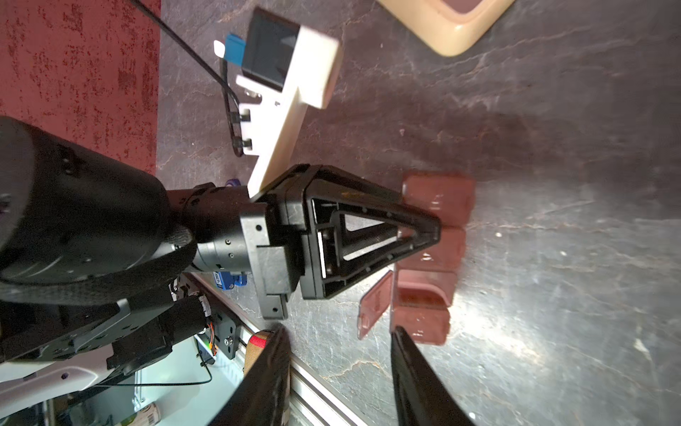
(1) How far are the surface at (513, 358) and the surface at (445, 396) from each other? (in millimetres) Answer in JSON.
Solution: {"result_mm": 177}
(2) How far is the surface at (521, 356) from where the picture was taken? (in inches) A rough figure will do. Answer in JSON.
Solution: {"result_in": 7}
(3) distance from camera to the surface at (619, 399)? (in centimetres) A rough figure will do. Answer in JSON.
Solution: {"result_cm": 16}
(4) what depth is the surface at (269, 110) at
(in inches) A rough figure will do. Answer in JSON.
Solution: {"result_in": 5}
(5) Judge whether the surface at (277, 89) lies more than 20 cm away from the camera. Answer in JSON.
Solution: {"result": false}
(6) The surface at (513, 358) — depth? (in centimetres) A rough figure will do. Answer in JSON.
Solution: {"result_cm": 19}
